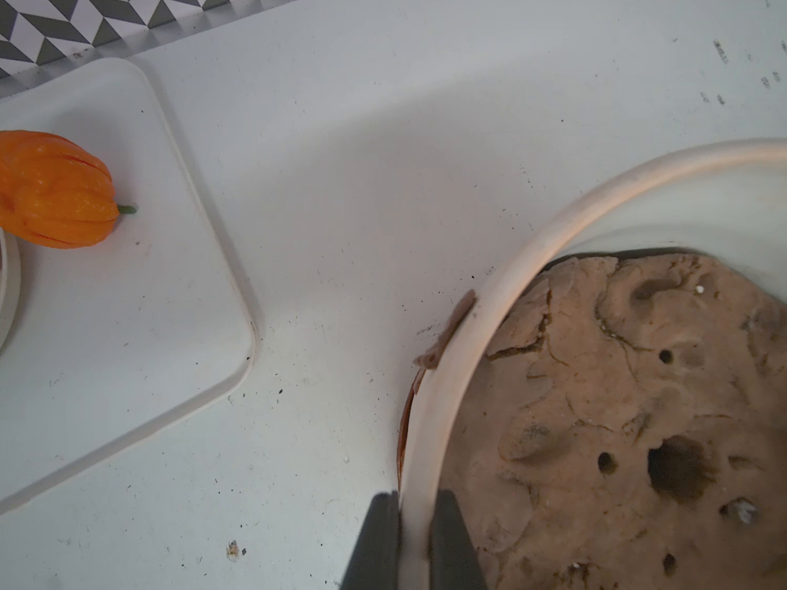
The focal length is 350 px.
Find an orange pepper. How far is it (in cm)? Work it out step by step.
Pixel: (50, 192)
Edges: (25, 239), (69, 140)
Size in the image = √((69 − 25)² + (239 − 140)²) = 108 px
Real size ≈ 6.2 cm
Depth = focal length × real size ÷ size in the image = 350 × 6.2 ÷ 108 = 20.1 cm
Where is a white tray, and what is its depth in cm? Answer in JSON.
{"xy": [164, 295], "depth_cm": 24.3}
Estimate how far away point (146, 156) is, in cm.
26.5
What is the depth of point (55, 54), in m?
0.29
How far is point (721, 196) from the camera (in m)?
0.11
